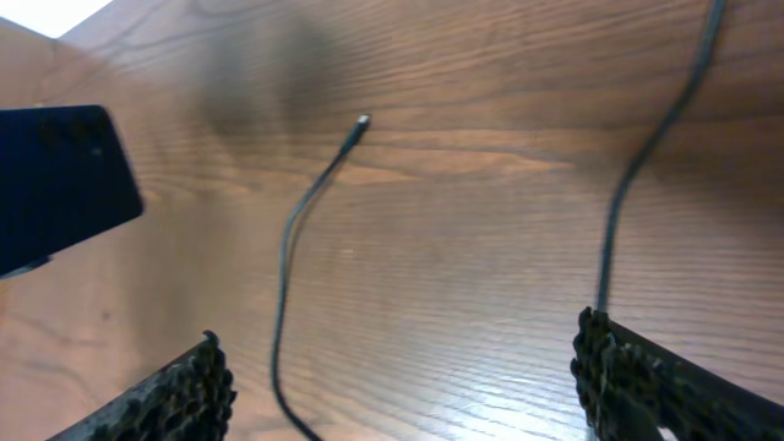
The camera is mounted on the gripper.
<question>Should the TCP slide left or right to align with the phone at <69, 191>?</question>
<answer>left</answer>
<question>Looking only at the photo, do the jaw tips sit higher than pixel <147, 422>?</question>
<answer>yes</answer>
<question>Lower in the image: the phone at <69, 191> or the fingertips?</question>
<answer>the fingertips</answer>
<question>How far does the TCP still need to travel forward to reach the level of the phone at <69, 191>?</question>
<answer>13.8 centimeters</answer>
